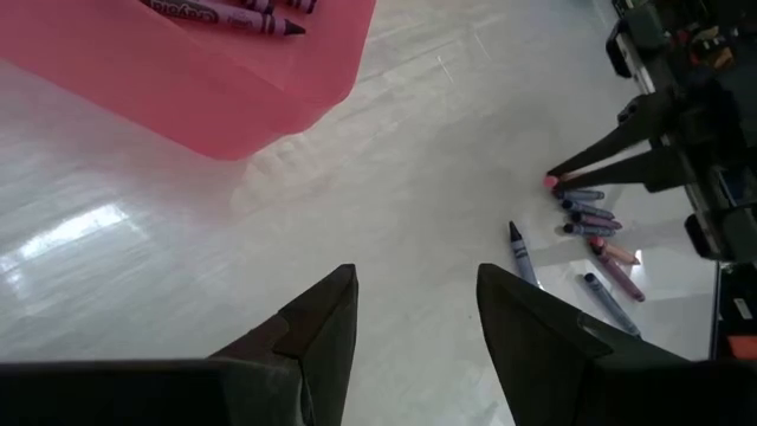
the pink crayon at (251, 21) lateral displacement from the gripper axis: 67 millimetres to the left
the pink tray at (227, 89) alignment move from the tool axis: 55 millimetres to the left, then 52 millimetres up
hand-frame displacement to the blue crayon at (600, 291): 170 millimetres to the right, then 111 millimetres down, then 178 millimetres forward
the pink tray range from camera: 110 millimetres
the pink crayon at (251, 21) distance from viewpoint: 164 millimetres
